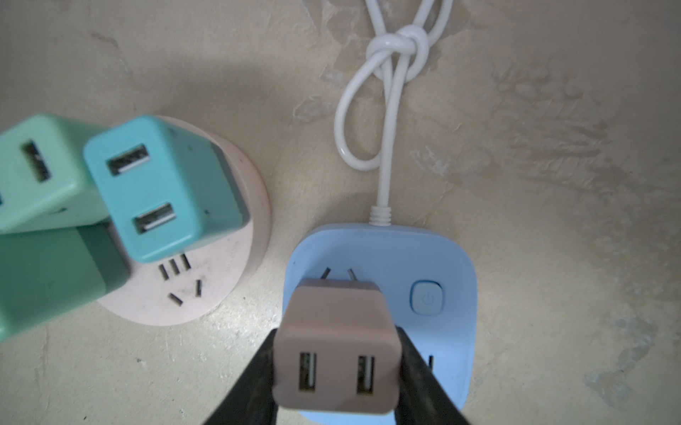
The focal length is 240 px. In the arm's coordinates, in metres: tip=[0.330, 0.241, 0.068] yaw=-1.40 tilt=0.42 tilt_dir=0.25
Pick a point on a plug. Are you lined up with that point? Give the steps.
Plug: at (337, 351)
Where the gripper would land: (334, 346)
Offset right in the picture ≈ 0.002 m
Offset up in the picture ≈ 0.011 m, ignoring height (the point only appears below the landing spot because of the viewpoint)
Picture right, in the arm's axes = (cos(yaw), sin(yaw)) = (cos(-1.40), sin(-1.40)) = (0.170, -0.985)
Picture up, in the arm's axes = (-sin(yaw), cos(yaw)) = (0.985, 0.170)
Move = offset right × picture right + offset up × picture up = 0.002 × (0.170, -0.985) + 0.011 × (0.985, 0.170) = (0.011, 0.000) m
Target = tip + move = (0.330, 0.241) + (0.011, 0.000) = (0.341, 0.241) m
Distance to move = √(0.011² + 0.000²) = 0.011 m
Lined up (within 0.02 m)? 0.011 < 0.02, so yes
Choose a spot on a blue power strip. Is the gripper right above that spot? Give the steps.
Blue power strip: at (419, 267)
Where the gripper would land: (334, 346)
Offset right in the picture ≈ 0.041 m
Offset up in the picture ≈ 0.022 m
Picture right, in the arm's axes = (cos(yaw), sin(yaw)) = (cos(-1.40), sin(-1.40)) = (0.170, -0.985)
Picture up, in the arm's axes = (-sin(yaw), cos(yaw)) = (0.985, 0.170)
Move = offset right × picture right + offset up × picture up = 0.041 × (0.170, -0.985) + 0.022 × (0.985, 0.170) = (0.029, -0.037) m
Target = tip + move = (0.330, 0.241) + (0.029, -0.037) = (0.359, 0.204) m
Distance to move = √(0.029² + (-0.037)²) = 0.047 m
Lined up (within 0.02 m)? 0.047 ≥ 0.02, so no
